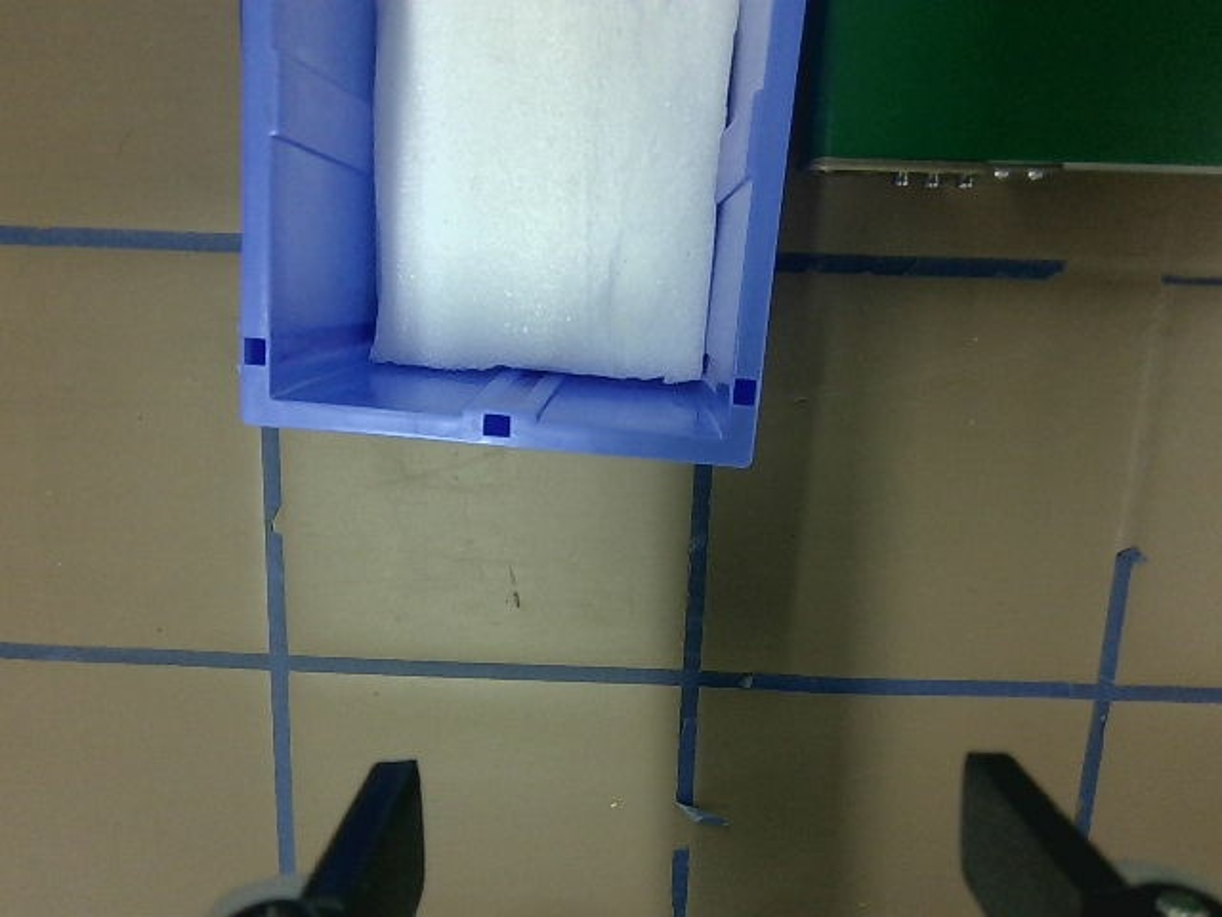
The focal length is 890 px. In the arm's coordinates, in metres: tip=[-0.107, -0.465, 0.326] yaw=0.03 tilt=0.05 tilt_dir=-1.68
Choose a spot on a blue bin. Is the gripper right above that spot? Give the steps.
Blue bin: pixel (312, 377)
Where the gripper would land: (646, 468)
Offset right in the picture ~ -0.145 m
Offset up in the picture ~ 0.060 m
Picture right, in the arm's axes = (cos(yaw), sin(yaw)) = (cos(0.03), sin(0.03)) = (1.000, 0.030)
Picture up, in the arm's axes = (-sin(yaw), cos(yaw)) = (-0.030, 1.000)
Move = offset right * picture right + offset up * picture up = -0.145 * (1.000, 0.030) + 0.060 * (-0.030, 1.000) = (-0.147, 0.056) m
Goal = tip + move = (-0.107, -0.465) + (-0.147, 0.056) = (-0.254, -0.409) m
Length of the move = sqrt((-0.147)**2 + 0.056**2) = 0.157 m
Lined up (within 0.02 m)? 0.157 >= 0.02, so no
